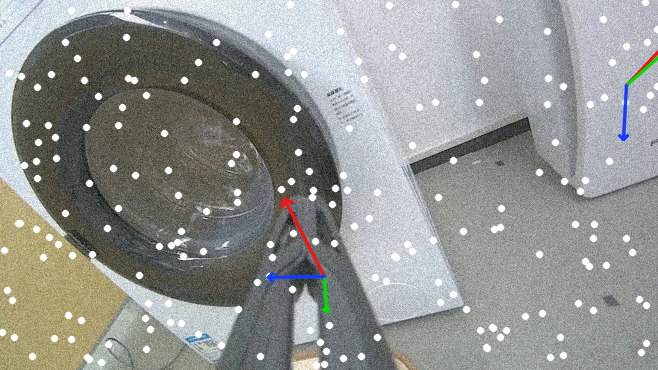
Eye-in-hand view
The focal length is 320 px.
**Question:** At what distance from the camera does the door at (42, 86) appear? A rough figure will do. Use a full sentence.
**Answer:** From where the picture was taken, the door at (42, 86) is about 36 centimetres away.

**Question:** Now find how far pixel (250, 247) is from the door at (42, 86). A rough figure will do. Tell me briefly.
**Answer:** Straight-line distance, the door at (42, 86) to pixel (250, 247): 36 centimetres.

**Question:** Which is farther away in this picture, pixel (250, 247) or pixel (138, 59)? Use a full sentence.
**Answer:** Checking pixel (250, 247) against pixel (138, 59), the farther from the camera turns out to be pixel (250, 247).

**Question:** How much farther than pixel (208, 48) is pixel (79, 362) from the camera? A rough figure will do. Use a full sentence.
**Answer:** The difference in camera distance, pixel (79, 362) minus pixel (208, 48), is 62 centimetres.

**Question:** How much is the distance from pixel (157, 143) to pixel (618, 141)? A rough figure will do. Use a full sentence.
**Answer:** The segment joining pixel (157, 143) and pixel (618, 141) has a length of 80 centimetres.

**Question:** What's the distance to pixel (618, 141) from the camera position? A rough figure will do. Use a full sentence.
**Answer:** From the viewpoint of this photo, pixel (618, 141) is 60 centimetres away.

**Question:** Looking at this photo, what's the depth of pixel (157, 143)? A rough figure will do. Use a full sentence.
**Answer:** From the viewpoint of this photo, pixel (157, 143) is 49 centimetres away.

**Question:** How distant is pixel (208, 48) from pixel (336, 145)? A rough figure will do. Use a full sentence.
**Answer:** The distance from pixel (336, 145) to pixel (208, 48) is 20 centimetres.

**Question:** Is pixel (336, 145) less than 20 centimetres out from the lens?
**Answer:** no

